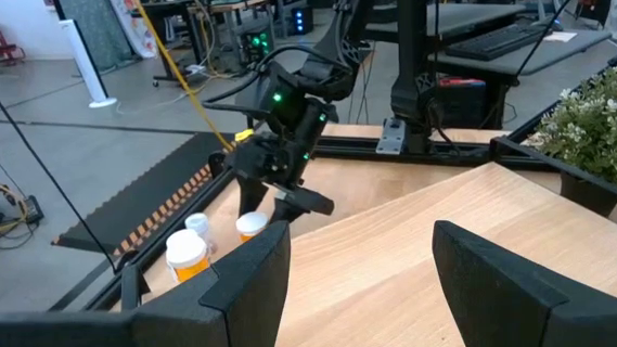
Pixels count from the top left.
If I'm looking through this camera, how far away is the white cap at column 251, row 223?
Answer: about 49.3 cm
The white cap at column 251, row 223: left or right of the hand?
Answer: left
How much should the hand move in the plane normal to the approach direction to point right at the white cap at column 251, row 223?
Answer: left 12.6 cm, down 17.8 cm
